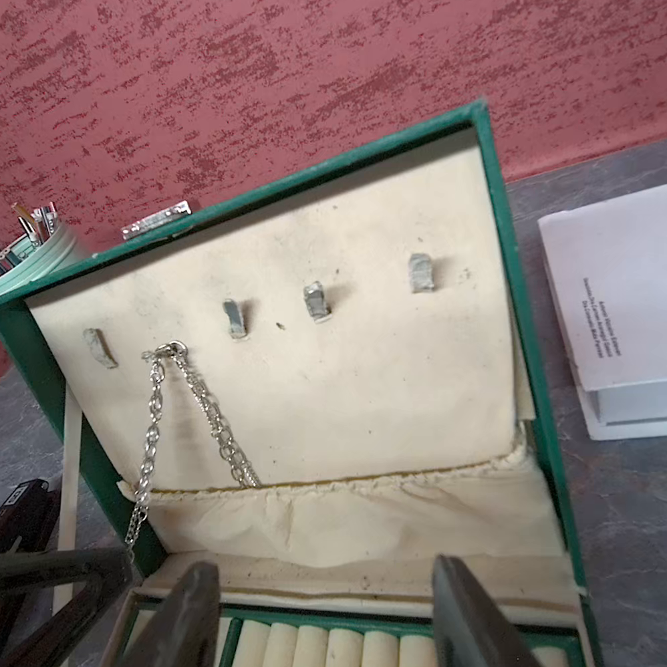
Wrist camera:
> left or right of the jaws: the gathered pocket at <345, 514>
Looks like right.
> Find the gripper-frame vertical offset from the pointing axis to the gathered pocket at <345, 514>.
Move the gripper 7.3 centimetres down.
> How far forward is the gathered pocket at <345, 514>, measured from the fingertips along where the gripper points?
Looks like 8.5 centimetres.
